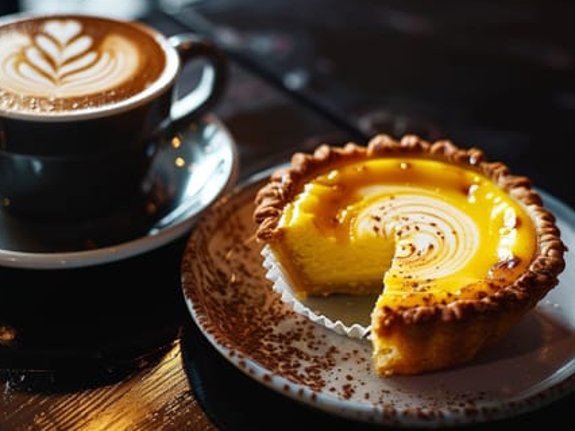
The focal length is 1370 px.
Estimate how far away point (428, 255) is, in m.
0.52
